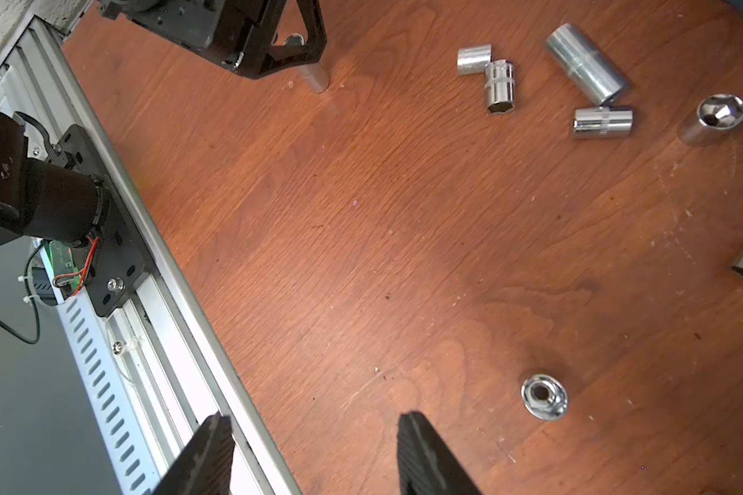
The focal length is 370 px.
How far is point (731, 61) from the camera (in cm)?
18.7
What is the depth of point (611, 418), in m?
0.182
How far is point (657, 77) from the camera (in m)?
0.199
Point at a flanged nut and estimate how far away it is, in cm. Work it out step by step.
Pixel: (546, 402)
Opposite edges: (525, 407), (564, 388)
Apparent size = √((564 − 525)² + (407 − 388)²) = 43 px
Physical size ≈ 2.0 cm
Distance = focal length × physical size / apparent size = 370 × 2.0 / 43 = 17.2 cm
